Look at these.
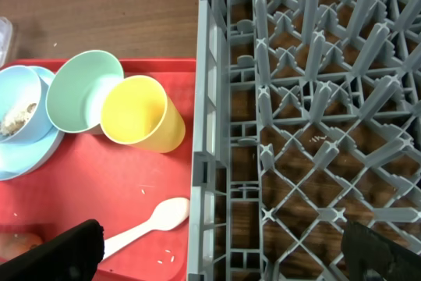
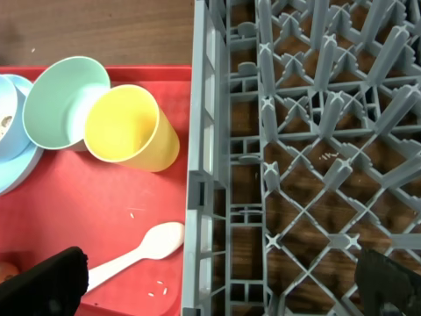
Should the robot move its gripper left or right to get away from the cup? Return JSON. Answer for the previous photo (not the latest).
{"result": "right"}
